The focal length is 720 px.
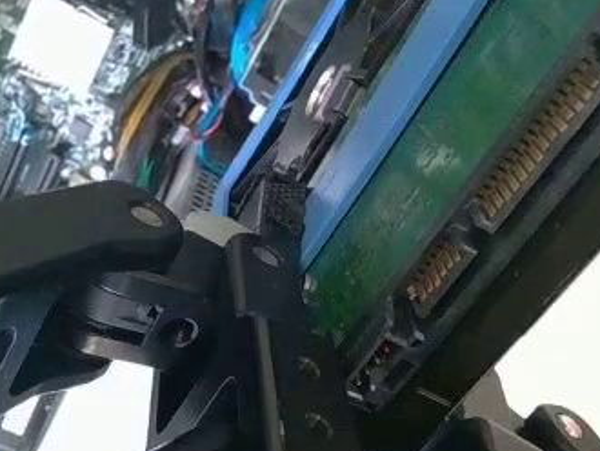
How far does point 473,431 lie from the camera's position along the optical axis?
99 mm

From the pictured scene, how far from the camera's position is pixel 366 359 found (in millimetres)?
107

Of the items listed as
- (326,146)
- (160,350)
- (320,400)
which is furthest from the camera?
(326,146)

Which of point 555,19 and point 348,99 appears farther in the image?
point 348,99

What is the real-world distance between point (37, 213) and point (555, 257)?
69 mm

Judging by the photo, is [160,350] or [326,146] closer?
[160,350]

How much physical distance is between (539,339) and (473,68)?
0.453 metres

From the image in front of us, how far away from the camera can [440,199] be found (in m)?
0.106

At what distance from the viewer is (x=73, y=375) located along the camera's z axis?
0.099m

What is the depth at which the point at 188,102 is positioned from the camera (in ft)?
1.333

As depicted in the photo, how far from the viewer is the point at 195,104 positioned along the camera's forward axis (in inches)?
15.89

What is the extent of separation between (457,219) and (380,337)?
0.021m

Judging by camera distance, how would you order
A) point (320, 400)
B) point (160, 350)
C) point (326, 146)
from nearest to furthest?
point (320, 400) → point (160, 350) → point (326, 146)

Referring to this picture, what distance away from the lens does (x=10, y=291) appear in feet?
0.268

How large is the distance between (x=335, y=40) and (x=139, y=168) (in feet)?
0.693

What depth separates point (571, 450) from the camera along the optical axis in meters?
0.108

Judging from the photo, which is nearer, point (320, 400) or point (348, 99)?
point (320, 400)

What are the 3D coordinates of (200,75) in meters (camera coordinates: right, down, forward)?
(-0.045, -0.067, 0.331)

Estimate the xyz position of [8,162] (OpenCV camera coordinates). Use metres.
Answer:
(-0.174, -0.037, 0.432)

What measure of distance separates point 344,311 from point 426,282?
0.057ft

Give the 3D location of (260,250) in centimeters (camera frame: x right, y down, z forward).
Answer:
(-0.6, 0.4, 11.5)

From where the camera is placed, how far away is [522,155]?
0.095 meters
